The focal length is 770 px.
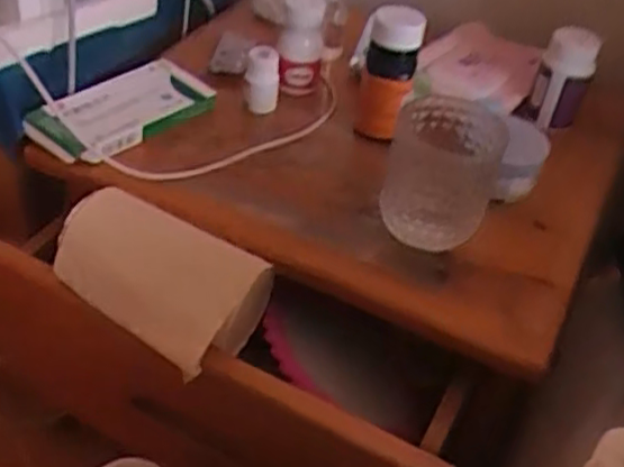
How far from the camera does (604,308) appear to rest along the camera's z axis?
68.4 centimetres

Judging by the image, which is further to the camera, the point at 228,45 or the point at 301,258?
the point at 228,45

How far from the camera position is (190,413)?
534 mm

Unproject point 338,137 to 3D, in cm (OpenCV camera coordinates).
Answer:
(2.2, -8.0, 64.1)

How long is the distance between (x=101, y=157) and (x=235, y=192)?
0.10m

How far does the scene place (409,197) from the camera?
20.48 inches

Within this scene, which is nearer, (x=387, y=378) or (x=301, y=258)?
(x=301, y=258)

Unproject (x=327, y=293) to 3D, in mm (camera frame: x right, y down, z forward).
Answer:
(11, 42, 545)

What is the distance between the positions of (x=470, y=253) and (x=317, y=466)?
0.591ft

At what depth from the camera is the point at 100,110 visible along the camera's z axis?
0.61 m

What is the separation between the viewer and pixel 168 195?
57.5cm

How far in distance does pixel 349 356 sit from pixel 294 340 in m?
0.05

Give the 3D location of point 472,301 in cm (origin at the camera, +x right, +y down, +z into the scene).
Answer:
(10.5, 4.5, 50.8)

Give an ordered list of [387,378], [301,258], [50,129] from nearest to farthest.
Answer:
[301,258], [50,129], [387,378]

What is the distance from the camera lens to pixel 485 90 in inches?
26.54

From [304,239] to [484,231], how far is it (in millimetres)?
133

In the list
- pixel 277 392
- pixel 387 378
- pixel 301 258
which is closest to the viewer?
pixel 277 392

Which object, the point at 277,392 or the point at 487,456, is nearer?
the point at 277,392

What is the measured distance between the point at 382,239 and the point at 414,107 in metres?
0.10

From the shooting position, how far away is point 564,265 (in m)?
0.55

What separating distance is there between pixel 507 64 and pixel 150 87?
0.32 metres

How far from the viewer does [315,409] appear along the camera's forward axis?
1.564 feet

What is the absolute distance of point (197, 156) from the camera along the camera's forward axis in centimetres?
59.5
